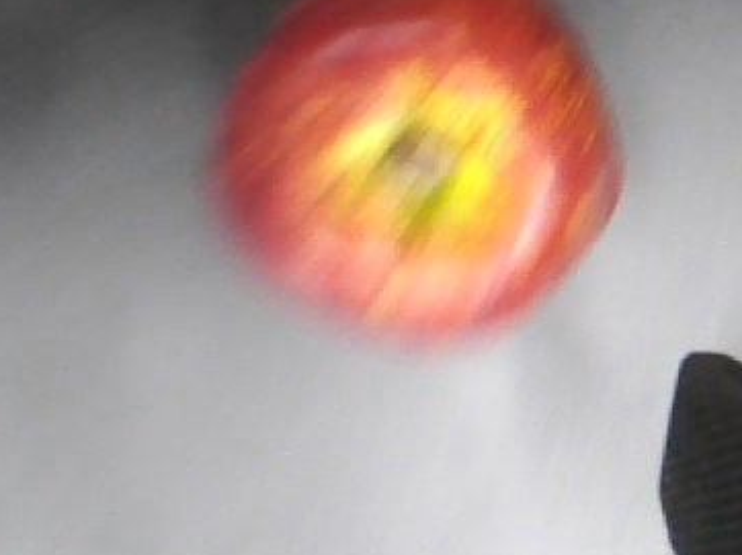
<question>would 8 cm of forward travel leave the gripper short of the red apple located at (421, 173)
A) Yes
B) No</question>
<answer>B)</answer>
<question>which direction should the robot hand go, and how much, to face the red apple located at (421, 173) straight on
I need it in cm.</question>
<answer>Right 1.6 cm; up 1.7 cm</answer>
